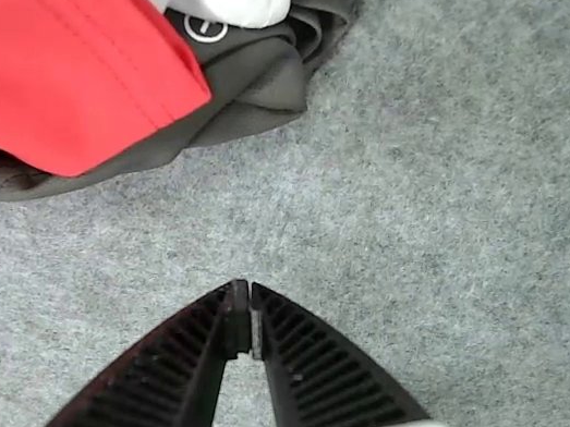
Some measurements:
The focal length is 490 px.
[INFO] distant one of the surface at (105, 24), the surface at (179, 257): surface at (179, 257)
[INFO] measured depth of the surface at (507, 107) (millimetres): 199
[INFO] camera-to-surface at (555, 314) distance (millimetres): 241
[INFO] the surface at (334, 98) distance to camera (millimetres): 194
